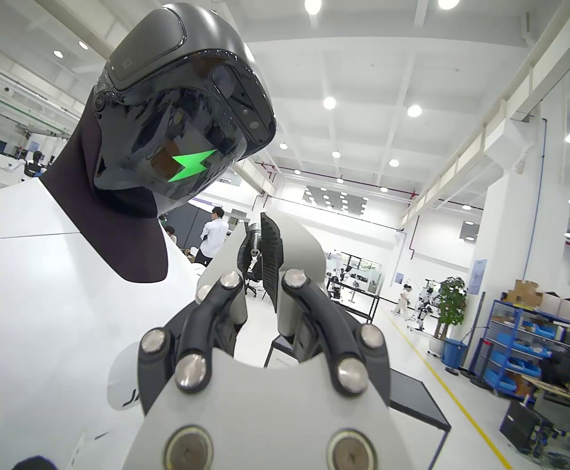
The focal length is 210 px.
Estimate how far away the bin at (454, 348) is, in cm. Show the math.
Physical span ≈ 58.0 cm
Opposite edges: (448, 366), (457, 340)
Span in the image = √((457 − 448)² + (366 − 340)²) = 28 px
Depth = focal length × physical span / span in the image = 210 × 58.0 / 28 = 435.0 cm
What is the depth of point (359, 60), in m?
3.902
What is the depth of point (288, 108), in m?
5.628
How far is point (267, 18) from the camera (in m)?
3.887
